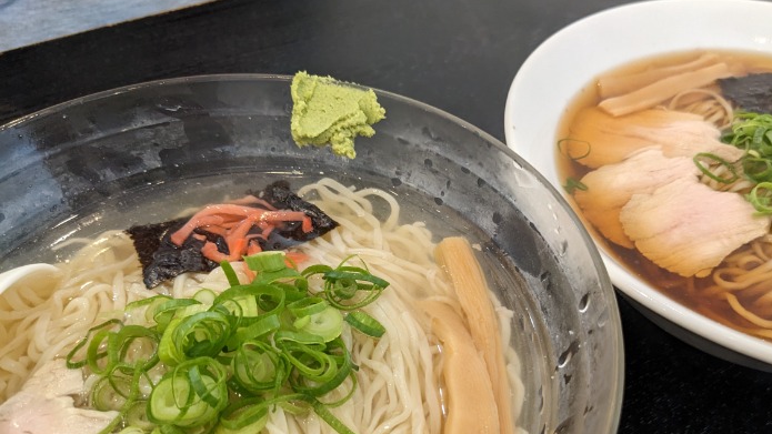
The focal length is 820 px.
Measure the width of the green wasabi mound near (331, 113) from the image. Give it in centimeters. Roughly is fine. Just the number.
3

What distance separates the nori seaweed sheet near (191, 254) from the camera (centimeters)? Roughly is fine. Just the number.
25

For this photo, is the green wasabi mound near (331, 113) or the sliced chashu pork near (642, 133) closer to the camera?
green wasabi mound

